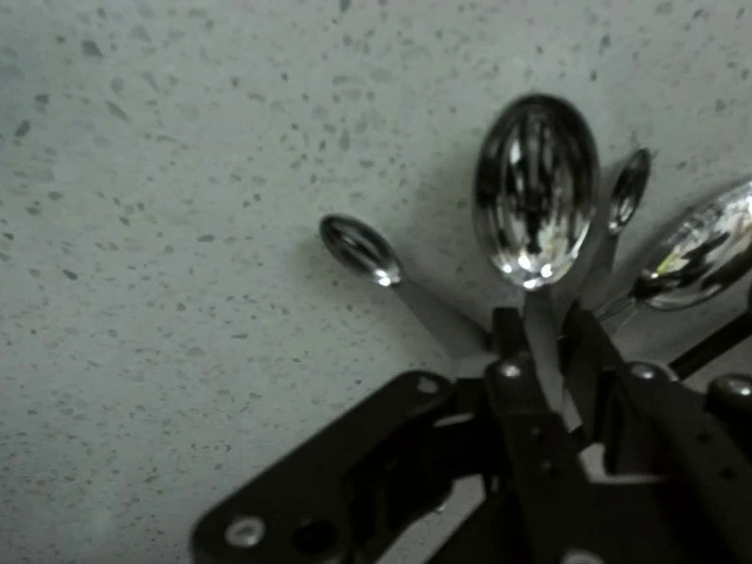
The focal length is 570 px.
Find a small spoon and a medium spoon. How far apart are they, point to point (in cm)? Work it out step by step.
Small spoon: at (359, 248), depth ~ 14.4 cm
Medium spoon: at (712, 243), depth ~ 15.3 cm
Gap across the image ~ 9.3 cm
Depth gap = 15.3 - 14.4 = 0.9 cm
Straight-line distance = sqrt(gap across the image**2 + depth gap**2) = sqrt(9.3**2 + 0.9**2) = 9.3 cm
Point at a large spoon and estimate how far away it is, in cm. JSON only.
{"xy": [536, 188], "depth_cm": 13.5}
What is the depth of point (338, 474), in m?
0.093
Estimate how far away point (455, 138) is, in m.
0.137
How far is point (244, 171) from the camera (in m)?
0.135
